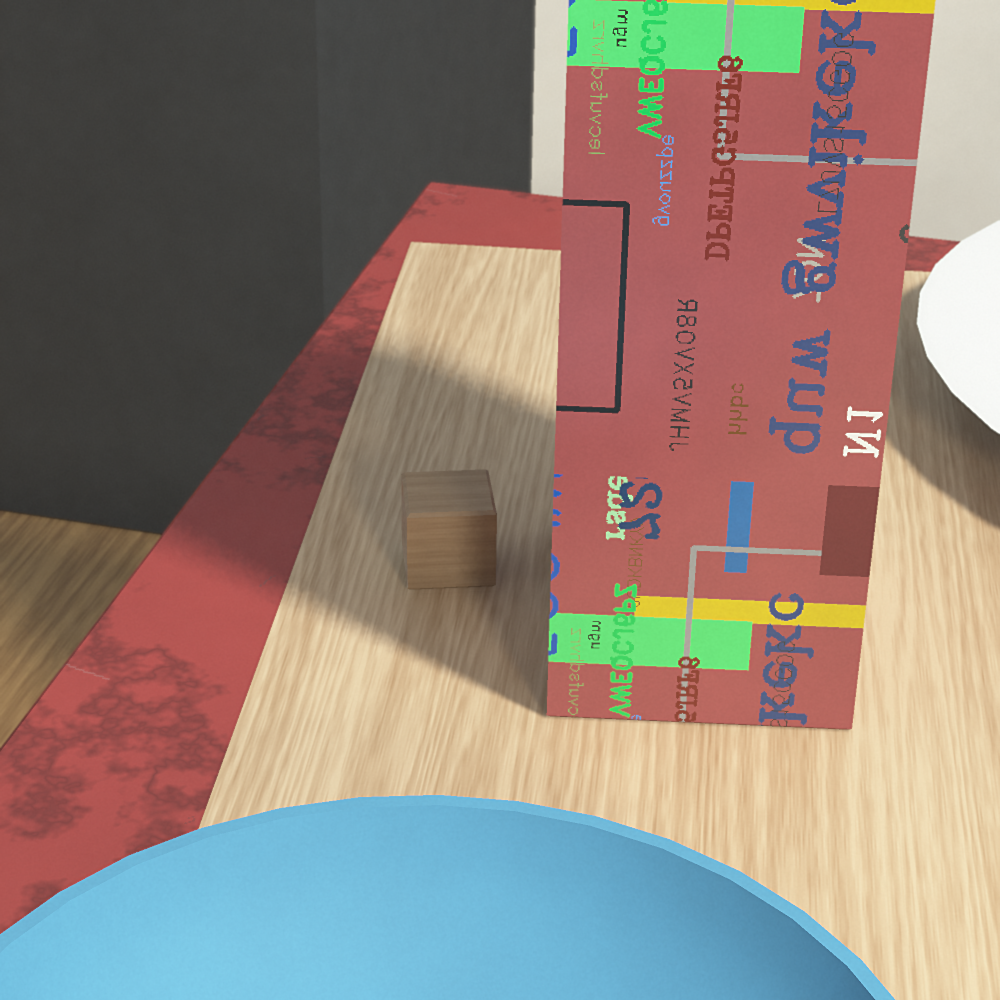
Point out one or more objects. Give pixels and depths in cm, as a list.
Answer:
- cube (448, 529): 52.6 cm

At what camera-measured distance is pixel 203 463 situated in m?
1.778

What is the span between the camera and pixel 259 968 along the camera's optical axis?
1.291 ft

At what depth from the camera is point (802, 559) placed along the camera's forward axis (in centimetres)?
46.5

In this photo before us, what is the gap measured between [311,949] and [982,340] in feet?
1.001

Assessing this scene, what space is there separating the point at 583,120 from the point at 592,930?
5.89 inches

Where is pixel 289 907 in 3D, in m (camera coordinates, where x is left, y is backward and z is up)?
(0.038, -0.398, -0.073)

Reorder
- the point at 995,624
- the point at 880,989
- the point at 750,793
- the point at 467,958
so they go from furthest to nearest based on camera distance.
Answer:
the point at 995,624
the point at 750,793
the point at 467,958
the point at 880,989

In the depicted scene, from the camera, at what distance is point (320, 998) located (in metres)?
0.394

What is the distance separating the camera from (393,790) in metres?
0.466

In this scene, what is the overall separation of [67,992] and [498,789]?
0.119 meters

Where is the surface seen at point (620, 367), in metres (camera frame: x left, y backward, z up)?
(-0.024, -0.445, 0.026)

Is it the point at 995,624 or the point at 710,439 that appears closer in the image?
the point at 710,439

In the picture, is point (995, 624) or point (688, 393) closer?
point (688, 393)

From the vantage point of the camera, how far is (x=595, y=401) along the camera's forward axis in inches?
17.70

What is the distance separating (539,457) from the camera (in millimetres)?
591

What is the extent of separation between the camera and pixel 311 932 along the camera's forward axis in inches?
15.67

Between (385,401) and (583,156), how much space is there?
204mm
